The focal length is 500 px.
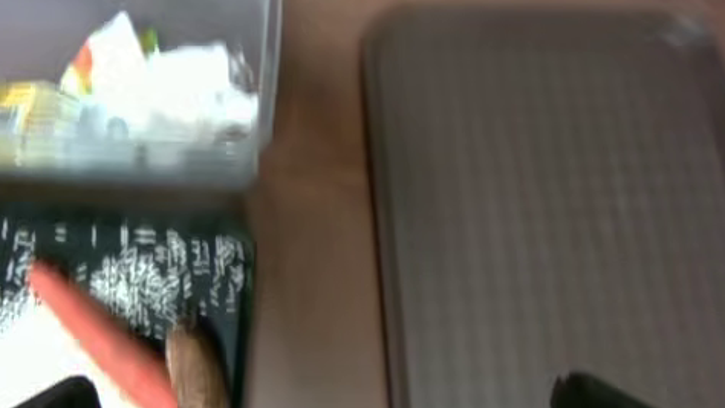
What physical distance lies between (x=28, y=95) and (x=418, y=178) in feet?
0.892

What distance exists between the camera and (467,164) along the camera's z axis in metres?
0.380

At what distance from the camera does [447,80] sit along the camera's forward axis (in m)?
0.398

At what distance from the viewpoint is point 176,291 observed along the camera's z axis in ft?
1.041

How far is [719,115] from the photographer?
1.415ft

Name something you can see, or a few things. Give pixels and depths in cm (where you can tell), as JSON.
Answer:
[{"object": "orange carrot", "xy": [104, 336], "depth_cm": 28.4}, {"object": "clear tub", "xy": [271, 40]}]

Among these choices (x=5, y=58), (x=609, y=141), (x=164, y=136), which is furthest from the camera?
(x=609, y=141)

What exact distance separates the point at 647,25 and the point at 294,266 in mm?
365

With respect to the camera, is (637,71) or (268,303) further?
(637,71)

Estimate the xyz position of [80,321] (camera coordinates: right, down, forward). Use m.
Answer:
(-0.170, 0.071, 0.285)

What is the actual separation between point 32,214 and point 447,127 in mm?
298

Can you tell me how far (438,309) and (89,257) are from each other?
0.778 feet

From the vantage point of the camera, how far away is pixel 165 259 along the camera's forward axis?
322 mm

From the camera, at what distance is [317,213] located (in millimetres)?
350

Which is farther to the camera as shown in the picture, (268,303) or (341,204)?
(341,204)

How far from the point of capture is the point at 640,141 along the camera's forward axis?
0.413 metres

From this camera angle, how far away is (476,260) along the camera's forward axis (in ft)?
1.181

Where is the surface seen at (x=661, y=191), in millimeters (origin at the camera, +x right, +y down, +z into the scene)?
(233, -9, 403)
